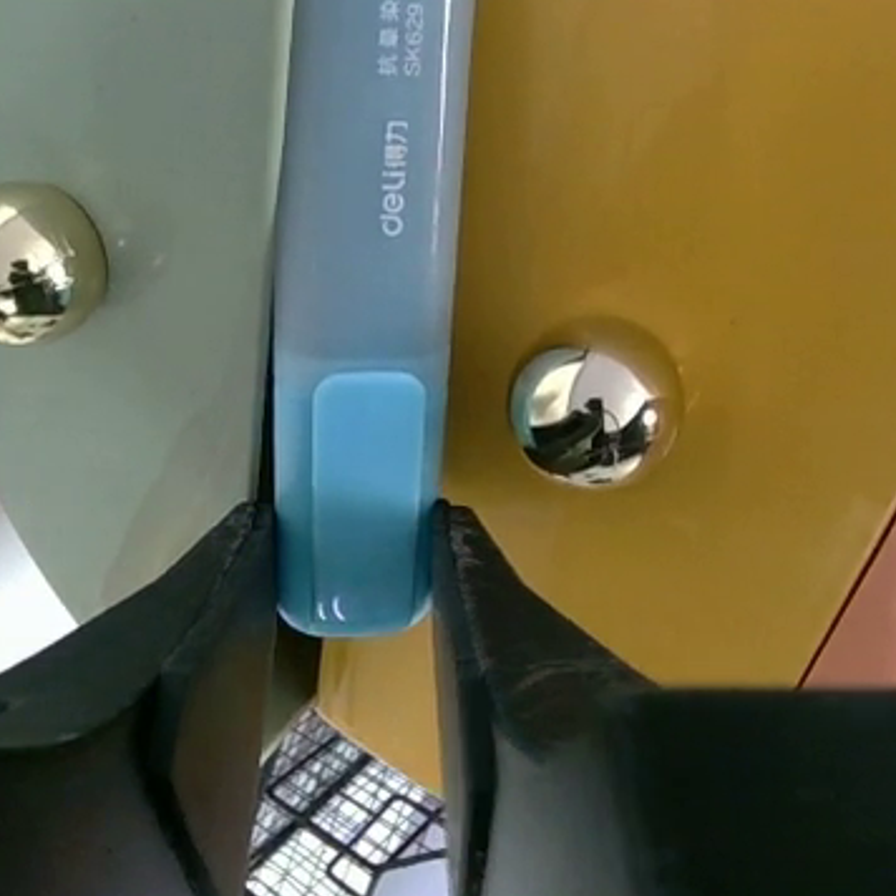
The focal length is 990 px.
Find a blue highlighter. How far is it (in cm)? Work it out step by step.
Position in the image: (371, 283)
Opposite edges: (277, 210), (457, 223)
Span in the image = √((457 - 277)² + (223 - 210)²) = 180 px
Physical span ≈ 2.2 cm
Distance from the camera = focal length · physical span / span in the image = 990 · 2.2 / 180 = 12.1 cm
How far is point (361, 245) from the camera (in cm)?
12.0
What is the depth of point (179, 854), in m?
0.079
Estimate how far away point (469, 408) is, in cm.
14.5
